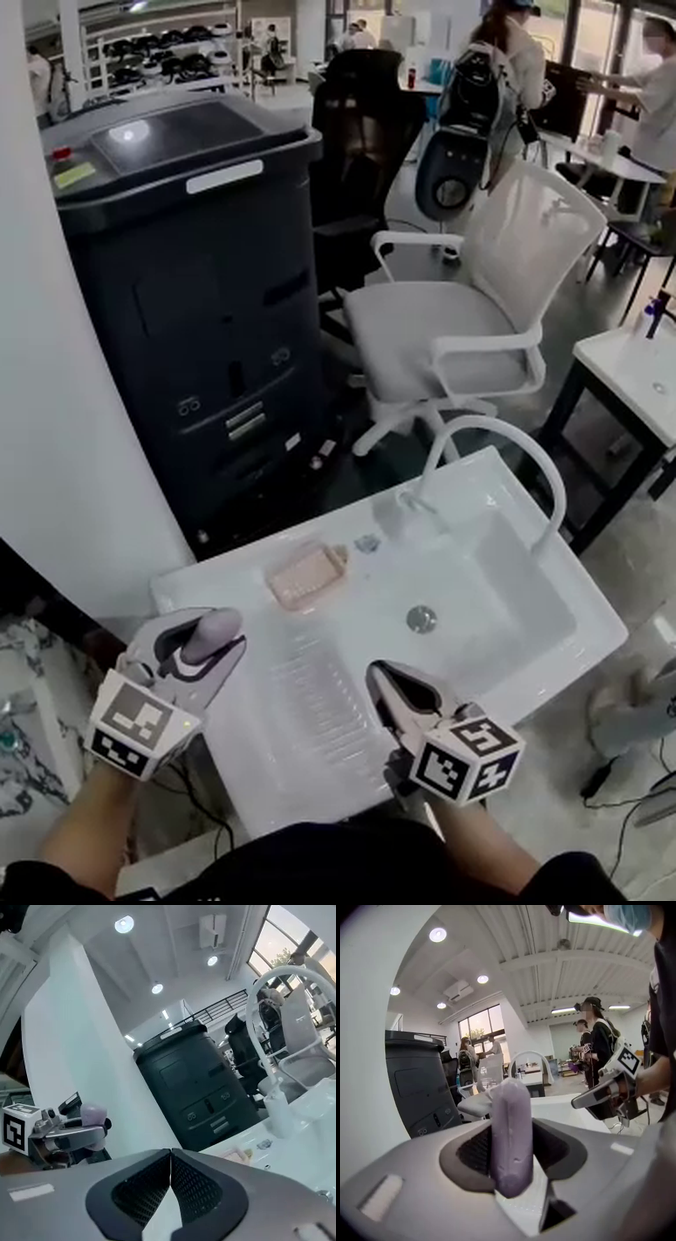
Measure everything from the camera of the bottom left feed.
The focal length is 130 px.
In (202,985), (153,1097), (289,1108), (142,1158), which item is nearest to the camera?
(142,1158)

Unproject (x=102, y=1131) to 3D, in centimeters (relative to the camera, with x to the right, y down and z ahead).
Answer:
(-10.8, 9.4, 19.0)

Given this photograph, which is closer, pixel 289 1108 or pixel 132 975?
pixel 289 1108

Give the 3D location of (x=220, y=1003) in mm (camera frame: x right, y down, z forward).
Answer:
(2487, -3373, 5758)

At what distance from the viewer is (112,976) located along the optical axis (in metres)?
4.222

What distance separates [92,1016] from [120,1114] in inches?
16.42

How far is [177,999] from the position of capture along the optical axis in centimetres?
592.5

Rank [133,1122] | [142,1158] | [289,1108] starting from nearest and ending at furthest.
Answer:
[142,1158] → [289,1108] → [133,1122]

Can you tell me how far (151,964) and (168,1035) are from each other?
547.1 centimetres

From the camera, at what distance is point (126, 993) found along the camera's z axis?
16.765 feet

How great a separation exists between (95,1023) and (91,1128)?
1.490ft

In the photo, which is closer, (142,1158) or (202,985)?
(142,1158)

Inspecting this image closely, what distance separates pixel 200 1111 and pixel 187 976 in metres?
6.669

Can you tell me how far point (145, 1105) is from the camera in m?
0.544

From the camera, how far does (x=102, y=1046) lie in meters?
0.472

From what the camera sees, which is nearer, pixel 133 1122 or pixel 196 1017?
pixel 133 1122

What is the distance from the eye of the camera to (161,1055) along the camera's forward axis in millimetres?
757

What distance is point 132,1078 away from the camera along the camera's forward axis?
1.848 feet

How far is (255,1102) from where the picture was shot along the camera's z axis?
1249mm

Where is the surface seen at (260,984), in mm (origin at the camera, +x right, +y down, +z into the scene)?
(171, -172, 192)

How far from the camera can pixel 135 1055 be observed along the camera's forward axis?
2.369ft

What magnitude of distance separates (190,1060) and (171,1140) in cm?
44.7

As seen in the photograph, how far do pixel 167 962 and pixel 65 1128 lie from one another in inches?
248.04
